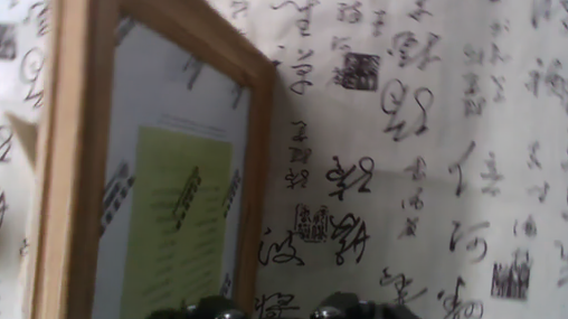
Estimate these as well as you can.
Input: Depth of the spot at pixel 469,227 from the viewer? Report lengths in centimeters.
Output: 42.7cm
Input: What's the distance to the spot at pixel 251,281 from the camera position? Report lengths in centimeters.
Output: 41.7cm
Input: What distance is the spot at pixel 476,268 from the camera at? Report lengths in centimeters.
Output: 42.7cm
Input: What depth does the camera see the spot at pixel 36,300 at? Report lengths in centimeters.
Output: 17.3cm
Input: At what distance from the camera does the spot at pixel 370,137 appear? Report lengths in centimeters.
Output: 42.7cm
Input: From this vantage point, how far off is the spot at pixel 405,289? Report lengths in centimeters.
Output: 42.6cm
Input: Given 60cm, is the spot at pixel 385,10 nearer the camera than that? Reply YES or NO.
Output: YES
